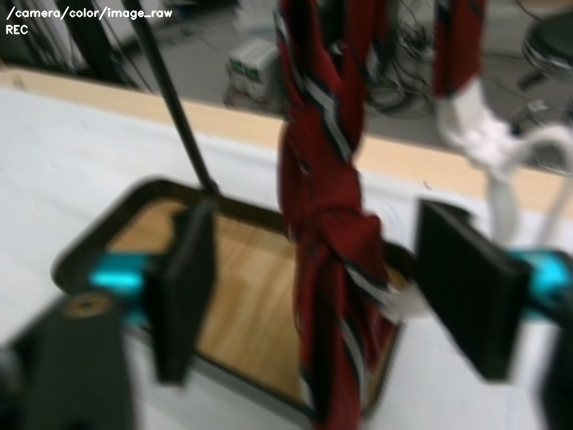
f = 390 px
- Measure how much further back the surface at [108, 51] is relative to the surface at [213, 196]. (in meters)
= 1.032
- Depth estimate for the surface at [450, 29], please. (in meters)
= 0.079
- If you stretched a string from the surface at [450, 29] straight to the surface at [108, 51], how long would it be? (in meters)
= 1.463
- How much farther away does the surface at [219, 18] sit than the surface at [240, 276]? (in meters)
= 2.207
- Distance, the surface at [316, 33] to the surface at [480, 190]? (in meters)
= 0.210
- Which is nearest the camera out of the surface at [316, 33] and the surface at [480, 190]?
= surface at [316, 33]
